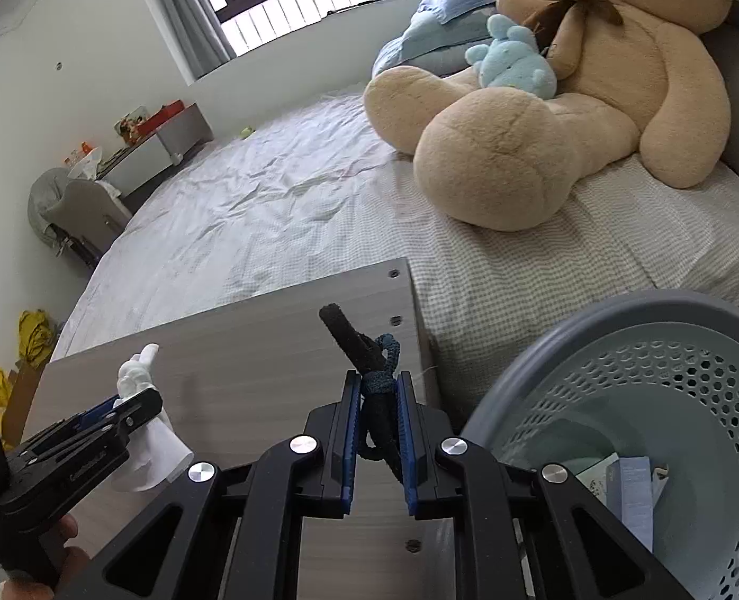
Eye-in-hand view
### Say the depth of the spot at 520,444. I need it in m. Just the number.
0.183

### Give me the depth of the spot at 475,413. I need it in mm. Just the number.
145

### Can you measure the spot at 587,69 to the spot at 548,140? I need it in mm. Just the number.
430

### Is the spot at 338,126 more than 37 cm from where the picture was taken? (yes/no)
yes

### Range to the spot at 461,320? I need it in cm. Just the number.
34.8

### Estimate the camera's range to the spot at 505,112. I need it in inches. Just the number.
9.6

